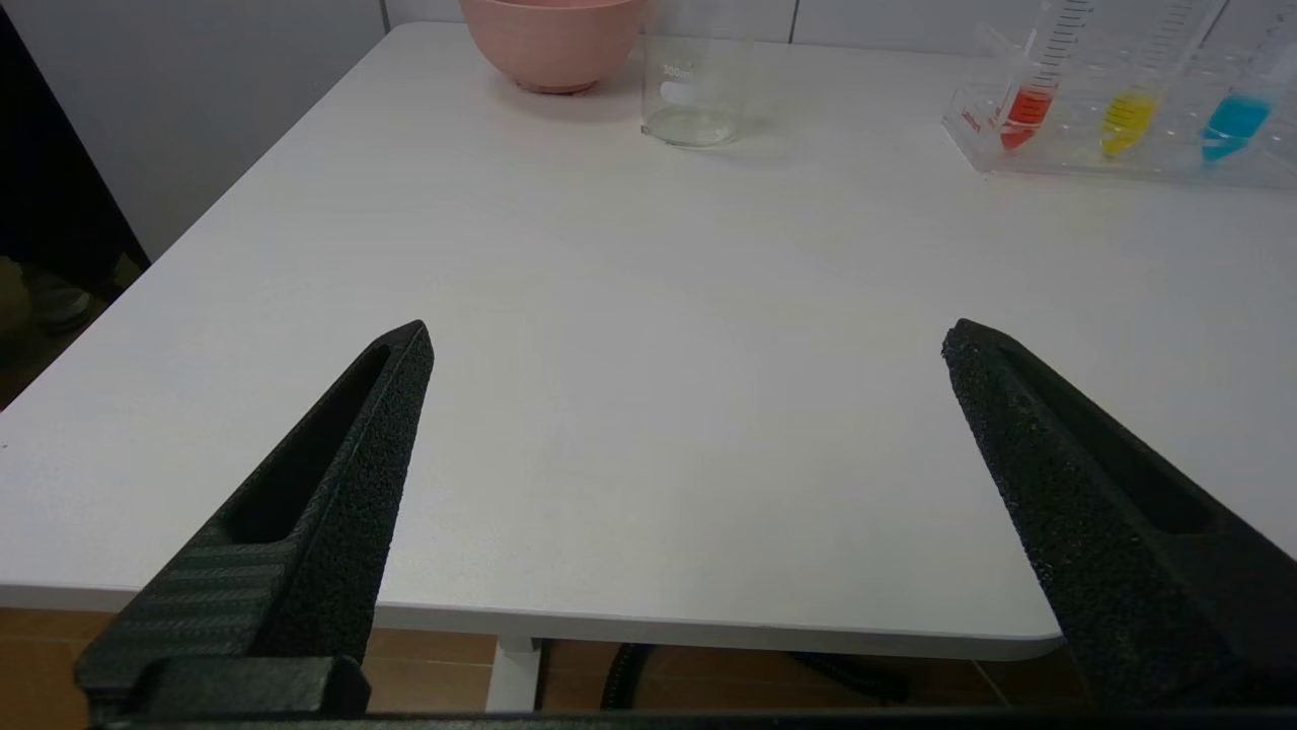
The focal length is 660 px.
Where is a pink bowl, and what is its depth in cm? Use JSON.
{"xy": [555, 42], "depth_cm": 47.4}
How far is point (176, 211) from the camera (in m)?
0.864
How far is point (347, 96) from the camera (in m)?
0.504
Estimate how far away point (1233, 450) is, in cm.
28.4
